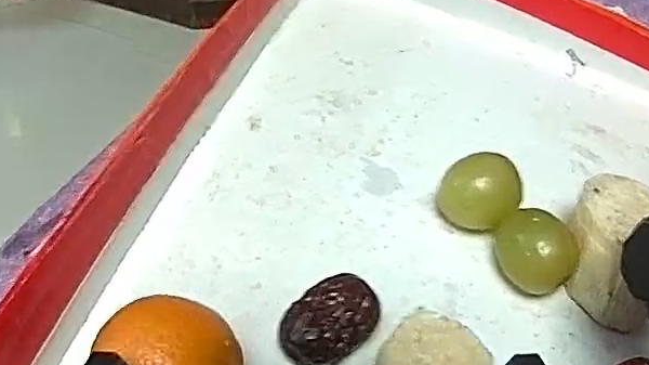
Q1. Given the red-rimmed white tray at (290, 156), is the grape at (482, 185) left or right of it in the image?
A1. Right

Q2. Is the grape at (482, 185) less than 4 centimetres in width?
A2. Yes

